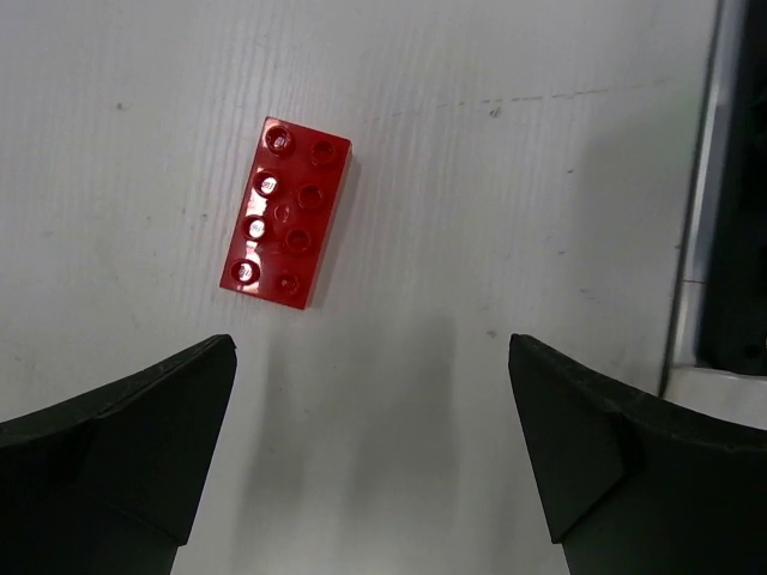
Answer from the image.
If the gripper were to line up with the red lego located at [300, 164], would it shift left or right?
left
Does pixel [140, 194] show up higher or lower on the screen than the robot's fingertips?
higher
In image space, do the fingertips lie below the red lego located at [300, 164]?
yes
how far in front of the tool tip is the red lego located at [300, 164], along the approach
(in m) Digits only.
0.053
